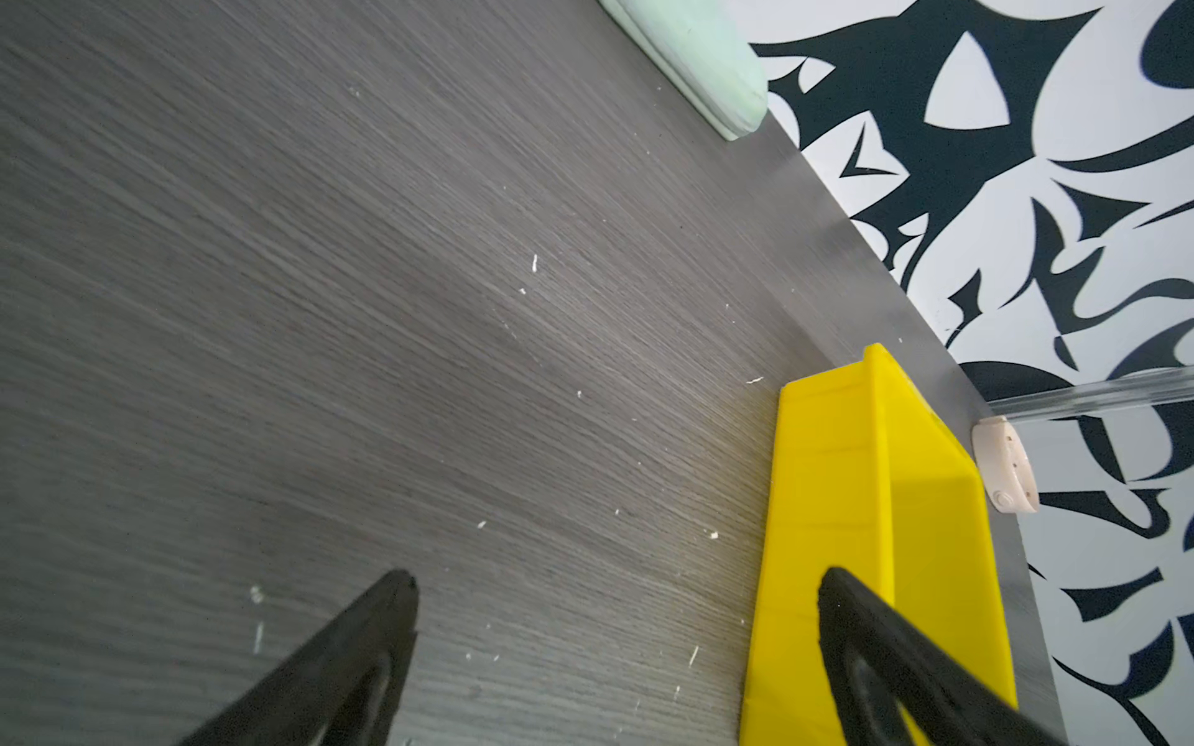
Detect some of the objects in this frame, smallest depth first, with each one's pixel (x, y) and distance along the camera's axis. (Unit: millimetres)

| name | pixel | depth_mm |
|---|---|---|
| yellow plastic bin | [868, 481] | 230 |
| light green cloth | [696, 44] | 322 |

